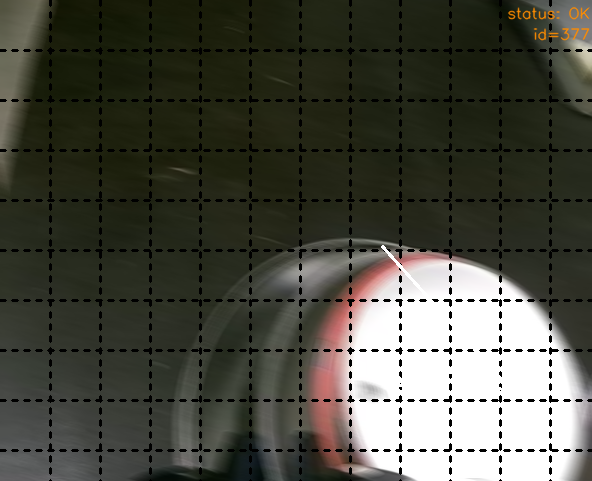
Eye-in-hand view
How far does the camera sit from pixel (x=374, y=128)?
~33 cm
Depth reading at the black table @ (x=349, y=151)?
~31 cm
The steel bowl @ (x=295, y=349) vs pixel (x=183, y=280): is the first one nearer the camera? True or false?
True
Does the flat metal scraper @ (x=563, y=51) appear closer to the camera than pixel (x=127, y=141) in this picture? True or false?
False
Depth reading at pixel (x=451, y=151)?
~34 cm
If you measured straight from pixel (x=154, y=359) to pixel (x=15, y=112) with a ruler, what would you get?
~120 cm
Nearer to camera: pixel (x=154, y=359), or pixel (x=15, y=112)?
Pixel (x=154, y=359)
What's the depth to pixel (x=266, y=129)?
~30 cm
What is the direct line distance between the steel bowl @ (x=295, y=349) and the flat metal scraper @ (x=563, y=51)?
~48 cm
